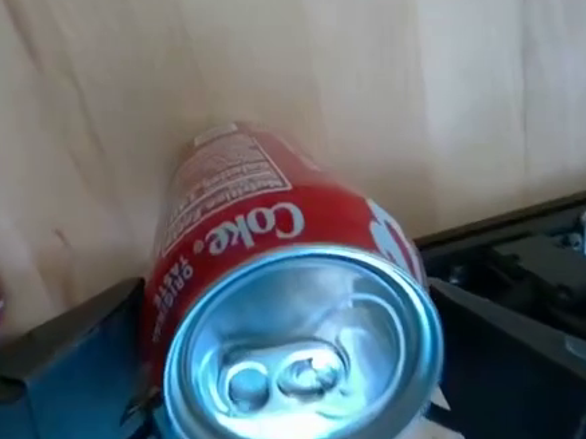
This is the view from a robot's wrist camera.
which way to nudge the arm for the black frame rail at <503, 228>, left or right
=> right
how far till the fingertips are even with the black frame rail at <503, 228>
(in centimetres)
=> 8.9
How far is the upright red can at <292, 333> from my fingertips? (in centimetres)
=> 2.7
